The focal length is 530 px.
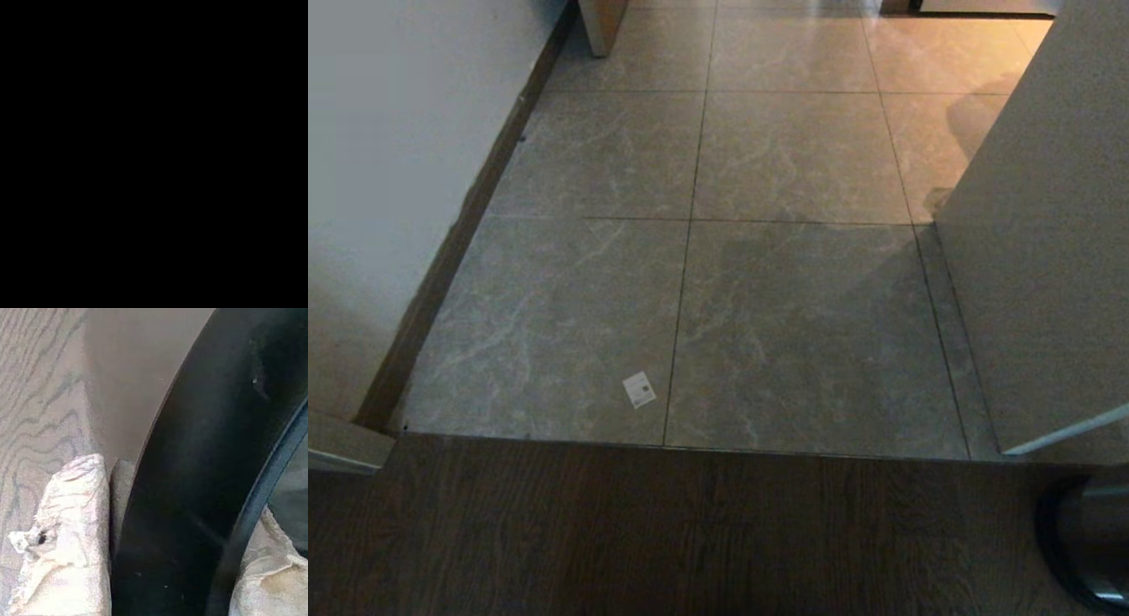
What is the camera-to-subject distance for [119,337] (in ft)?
1.756

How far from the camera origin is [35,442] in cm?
57.2

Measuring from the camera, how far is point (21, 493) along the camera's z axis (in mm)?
593

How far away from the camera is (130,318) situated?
52.6 centimetres

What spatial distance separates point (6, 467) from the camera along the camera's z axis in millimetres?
583
